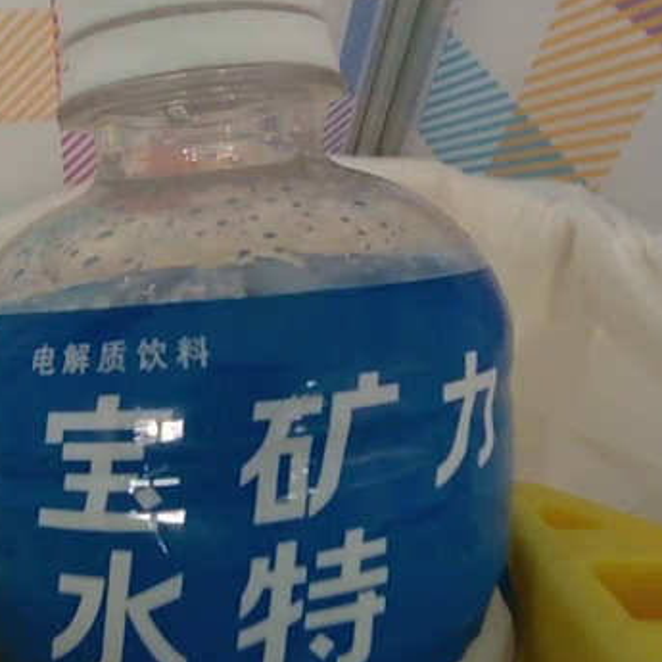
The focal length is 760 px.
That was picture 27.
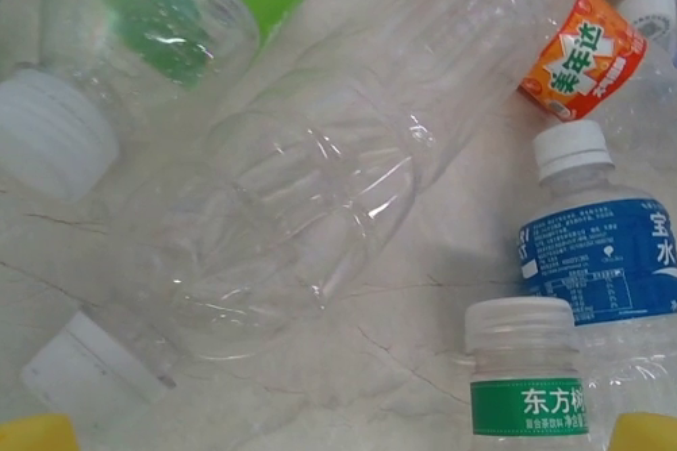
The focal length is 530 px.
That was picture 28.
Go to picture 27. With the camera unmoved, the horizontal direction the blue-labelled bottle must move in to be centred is right.
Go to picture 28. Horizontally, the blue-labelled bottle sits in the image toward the right.
